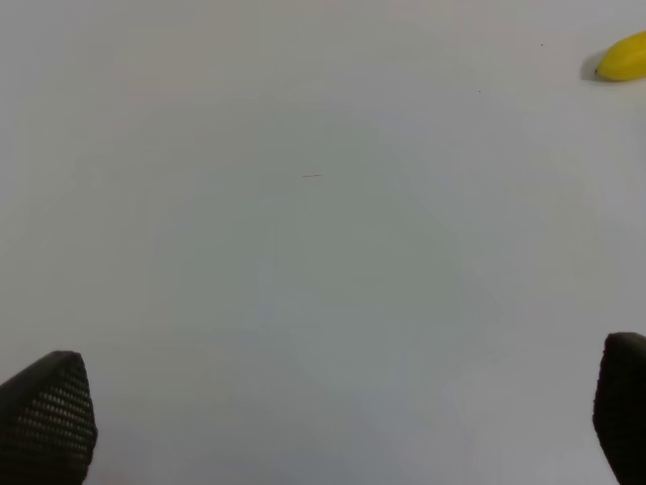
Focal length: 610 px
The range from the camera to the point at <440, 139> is 0.484 m.
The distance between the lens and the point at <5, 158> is 0.462 m.
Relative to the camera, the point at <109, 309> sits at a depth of 0.397 m.
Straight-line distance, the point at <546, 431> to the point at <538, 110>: 0.263 m.
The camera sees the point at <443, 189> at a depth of 0.457 m.
